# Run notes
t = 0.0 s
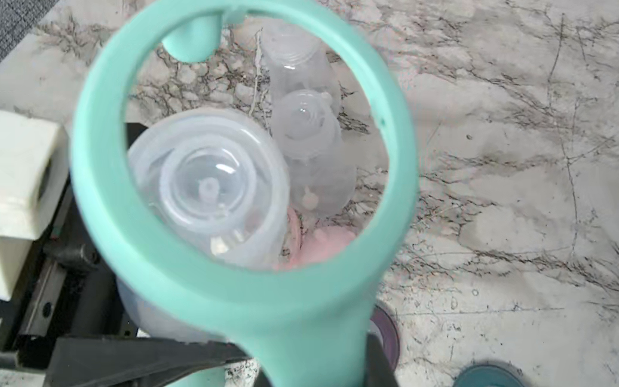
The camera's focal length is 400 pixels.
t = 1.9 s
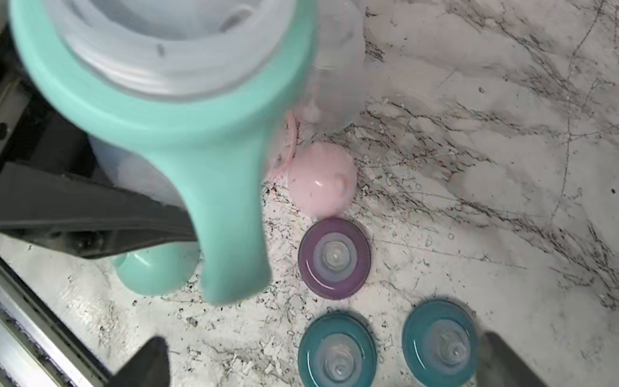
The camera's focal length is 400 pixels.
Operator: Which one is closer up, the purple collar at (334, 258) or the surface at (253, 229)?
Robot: The surface at (253, 229)
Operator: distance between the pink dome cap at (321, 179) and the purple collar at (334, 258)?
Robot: 6.8 centimetres
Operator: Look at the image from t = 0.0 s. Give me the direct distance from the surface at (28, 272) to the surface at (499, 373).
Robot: 34.4 centimetres
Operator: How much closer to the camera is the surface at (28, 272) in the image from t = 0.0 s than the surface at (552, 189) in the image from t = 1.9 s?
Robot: 22.0 centimetres
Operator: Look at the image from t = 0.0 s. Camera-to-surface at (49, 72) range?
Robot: 57.1 centimetres
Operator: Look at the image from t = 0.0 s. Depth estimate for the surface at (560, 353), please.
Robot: 36.2 centimetres
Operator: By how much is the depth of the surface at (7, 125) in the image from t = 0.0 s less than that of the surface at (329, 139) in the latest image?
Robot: 28.4 centimetres
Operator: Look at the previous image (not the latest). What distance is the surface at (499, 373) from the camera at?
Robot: 35.2 centimetres
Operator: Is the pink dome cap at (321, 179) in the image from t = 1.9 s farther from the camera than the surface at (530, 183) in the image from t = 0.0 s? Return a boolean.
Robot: False
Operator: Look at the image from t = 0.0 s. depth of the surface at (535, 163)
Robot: 42.2 centimetres
